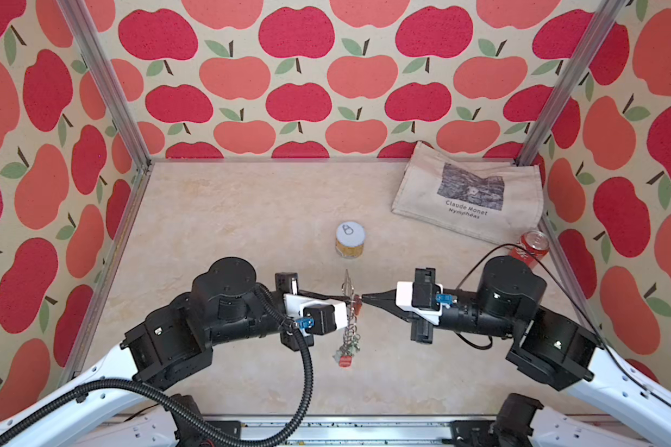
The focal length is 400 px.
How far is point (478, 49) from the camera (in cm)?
101.1
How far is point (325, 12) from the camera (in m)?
0.952
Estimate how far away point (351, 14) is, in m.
0.950
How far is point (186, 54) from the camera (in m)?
1.018
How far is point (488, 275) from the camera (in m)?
0.485
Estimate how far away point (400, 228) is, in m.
1.082
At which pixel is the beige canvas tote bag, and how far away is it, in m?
(497, 201), 1.019 m
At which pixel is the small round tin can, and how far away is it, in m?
(350, 236), 0.995 m
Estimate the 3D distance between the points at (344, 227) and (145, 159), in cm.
69.2
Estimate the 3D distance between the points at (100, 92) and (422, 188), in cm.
89.9
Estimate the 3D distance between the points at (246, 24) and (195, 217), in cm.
52.7
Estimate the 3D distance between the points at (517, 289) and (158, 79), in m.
0.986
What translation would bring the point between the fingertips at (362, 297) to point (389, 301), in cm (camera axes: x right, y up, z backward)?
3.4, 0.3, 3.2
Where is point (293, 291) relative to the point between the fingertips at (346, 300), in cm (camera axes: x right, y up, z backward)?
-7.7, 2.7, 6.2
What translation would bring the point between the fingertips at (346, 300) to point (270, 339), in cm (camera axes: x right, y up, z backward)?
-10.8, -3.8, 5.8
